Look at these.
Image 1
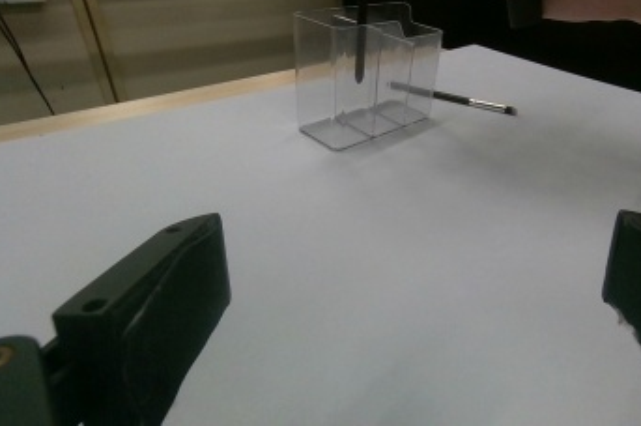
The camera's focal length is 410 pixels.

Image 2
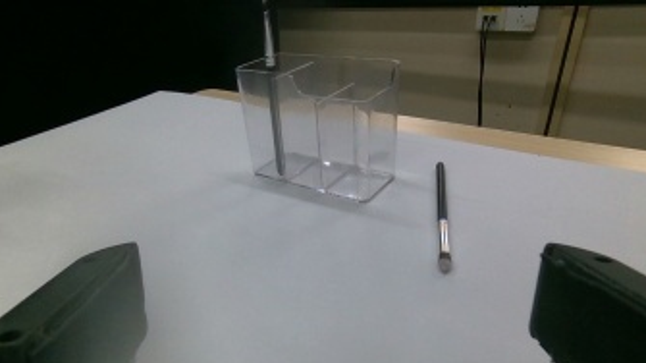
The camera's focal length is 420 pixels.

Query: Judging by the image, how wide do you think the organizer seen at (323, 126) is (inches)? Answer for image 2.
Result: Approx. 5.3 inches.
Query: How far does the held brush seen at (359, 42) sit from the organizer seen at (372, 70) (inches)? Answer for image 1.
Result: Approx. 1.1 inches.
